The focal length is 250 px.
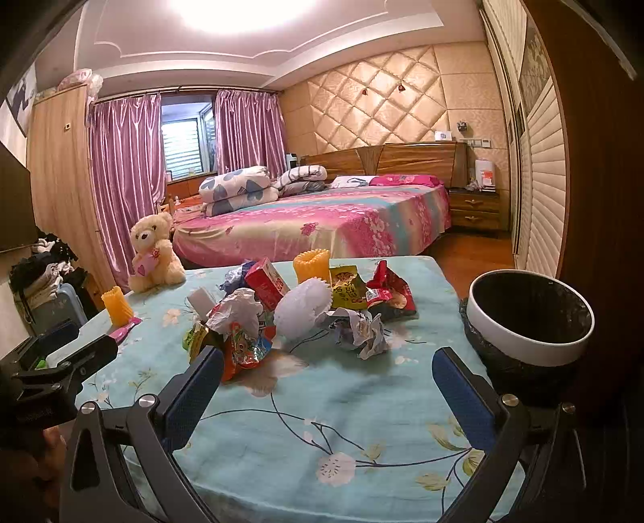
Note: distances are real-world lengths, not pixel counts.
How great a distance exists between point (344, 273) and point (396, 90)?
264.8 centimetres

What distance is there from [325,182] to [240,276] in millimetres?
2607

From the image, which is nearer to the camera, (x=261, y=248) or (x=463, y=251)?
(x=261, y=248)

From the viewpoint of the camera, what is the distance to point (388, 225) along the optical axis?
1.034m

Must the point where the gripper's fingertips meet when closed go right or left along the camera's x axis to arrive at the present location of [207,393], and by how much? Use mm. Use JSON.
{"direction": "left", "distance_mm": 51}

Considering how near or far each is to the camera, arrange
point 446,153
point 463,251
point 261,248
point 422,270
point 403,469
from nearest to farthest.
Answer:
point 403,469
point 422,270
point 261,248
point 463,251
point 446,153

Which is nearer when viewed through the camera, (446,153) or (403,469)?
(403,469)

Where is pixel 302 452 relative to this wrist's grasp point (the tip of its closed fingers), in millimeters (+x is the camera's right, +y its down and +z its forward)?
(-20, 96, 23)

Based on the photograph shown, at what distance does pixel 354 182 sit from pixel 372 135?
0.667 meters

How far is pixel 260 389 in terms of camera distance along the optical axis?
0.218 meters

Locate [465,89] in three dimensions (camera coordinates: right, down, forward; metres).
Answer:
(1.317, -1.805, 1.596)

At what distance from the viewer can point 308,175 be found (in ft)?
6.798

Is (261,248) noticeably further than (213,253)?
No

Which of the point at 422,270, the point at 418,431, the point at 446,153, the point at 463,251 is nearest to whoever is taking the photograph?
the point at 418,431

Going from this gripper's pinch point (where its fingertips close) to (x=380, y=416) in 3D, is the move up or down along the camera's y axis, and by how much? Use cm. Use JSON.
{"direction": "down", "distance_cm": 7.6}

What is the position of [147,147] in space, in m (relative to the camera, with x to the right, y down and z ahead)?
(-1.753, -1.262, 1.687)

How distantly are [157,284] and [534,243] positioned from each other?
1.305m

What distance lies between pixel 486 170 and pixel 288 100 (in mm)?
2692

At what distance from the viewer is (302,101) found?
269.7 centimetres

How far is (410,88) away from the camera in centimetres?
190.5

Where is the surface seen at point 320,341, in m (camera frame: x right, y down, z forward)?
(-0.009, 0.073, 0.277)

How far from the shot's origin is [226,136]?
2416 millimetres

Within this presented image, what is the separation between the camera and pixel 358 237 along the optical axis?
85.9 centimetres

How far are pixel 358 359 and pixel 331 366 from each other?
0.029 m

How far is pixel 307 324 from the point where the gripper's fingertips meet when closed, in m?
0.139

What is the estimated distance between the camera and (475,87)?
1.520 meters

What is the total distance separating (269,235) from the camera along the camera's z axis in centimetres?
94.9
